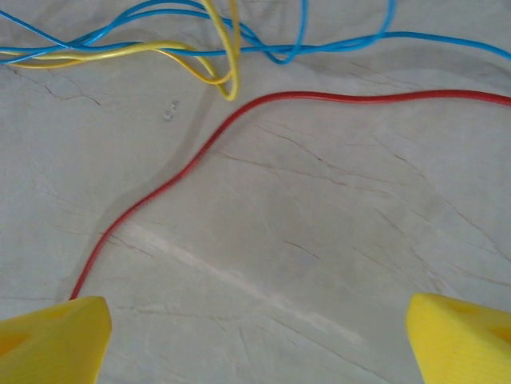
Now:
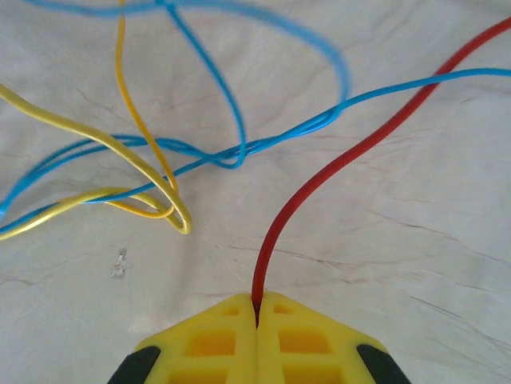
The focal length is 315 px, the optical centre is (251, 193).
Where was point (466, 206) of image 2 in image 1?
[445, 156]
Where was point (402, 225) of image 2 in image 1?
[391, 154]
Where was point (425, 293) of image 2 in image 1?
[387, 210]
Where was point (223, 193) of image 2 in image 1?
[267, 83]
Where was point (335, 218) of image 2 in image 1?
[343, 131]
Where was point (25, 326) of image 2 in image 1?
[85, 134]
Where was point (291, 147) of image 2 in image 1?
[332, 65]
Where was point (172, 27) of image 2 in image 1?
out of view
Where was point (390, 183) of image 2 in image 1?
[395, 119]
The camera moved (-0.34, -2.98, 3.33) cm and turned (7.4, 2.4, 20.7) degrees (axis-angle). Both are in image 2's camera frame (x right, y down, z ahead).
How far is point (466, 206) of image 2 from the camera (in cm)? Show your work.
Match in image 1: (445, 156)
Lens distortion: small
Without the rotation = (445, 156) rotated by (-7.4, -2.4, -20.7) degrees = (407, 135)
Shift in y = 135 - 206 = -71 px
Pixels from centre = 135 - 193 = -58 px
Depth = (focal length × move down - pixels from centre × move ahead) / shift = (315 × (-2.98) - (-58) × 3.33) / (-71) = (-938.7 - (-193.14)) / (-71) = -745.56 / (-71) = 10.5 cm
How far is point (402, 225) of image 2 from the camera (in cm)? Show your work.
Match in image 1: (391, 154)
Lens distortion: small
Without the rotation = (391, 154) rotated by (-7.4, -2.4, -20.7) degrees = (359, 151)
Shift in y = 151 - 225 = -74 px
Pixels from centre = 151 - 193 = -42 px
Depth = (focal length × move down - pixels from centre × move ahead) / shift = (315 × (-2.98) - (-42) × 3.33) / (-74) = (-938.7 - (-139.86)) / (-74) = -798.84 / (-74) = 10.8 cm
